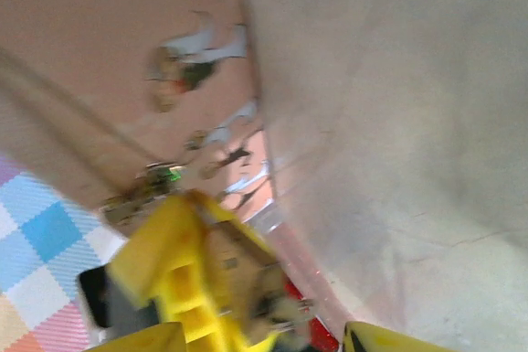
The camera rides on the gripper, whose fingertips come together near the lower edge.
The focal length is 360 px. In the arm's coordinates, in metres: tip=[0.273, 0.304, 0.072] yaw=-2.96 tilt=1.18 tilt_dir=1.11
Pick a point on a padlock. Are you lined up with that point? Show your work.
Padlock: pixel (250, 289)
Where the gripper would land if it went straight down: (428, 213)
Gap right in the picture ≈ -0.012 m
Gap up in the picture ≈ -0.005 m
Picture right, in the arm's axes = (cos(yaw), sin(yaw)) = (cos(-2.96), sin(-2.96)) = (-0.984, -0.181)
Picture up, in the arm's axes = (-sin(yaw), cos(yaw)) = (0.181, -0.984)
Move = gap right × picture right + gap up × picture up = -0.012 × (-0.984, -0.181) + (-0.005) × (0.181, -0.984) = (0.011, 0.007) m
Goal = tip + move = (0.273, 0.304) + (0.011, 0.007) = (0.284, 0.311) m
Length of the move = √(0.011² + 0.007²) = 0.013 m
Lined up (within 0.02 m)? 0.013 < 0.02, so yes
